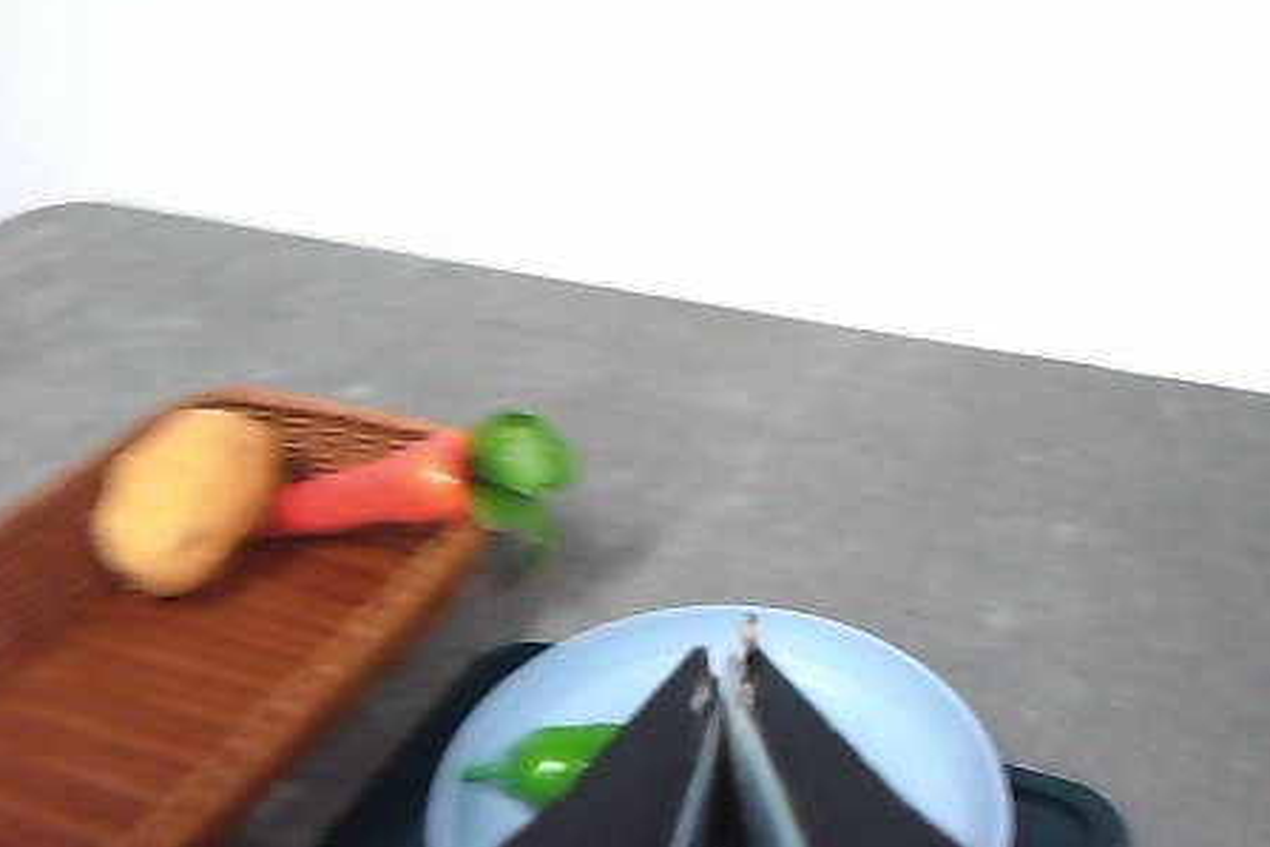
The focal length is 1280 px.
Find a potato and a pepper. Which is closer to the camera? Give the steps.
Potato: pixel (186, 487), depth ≈ 53.7 cm
Pepper: pixel (546, 757), depth ≈ 45.3 cm
Depths: 45.3 < 53.7
Closer: pepper
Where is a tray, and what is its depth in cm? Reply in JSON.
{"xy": [29, 737], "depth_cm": 49.1}
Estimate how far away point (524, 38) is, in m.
0.823
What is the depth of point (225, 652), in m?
0.534
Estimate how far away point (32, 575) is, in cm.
53.0
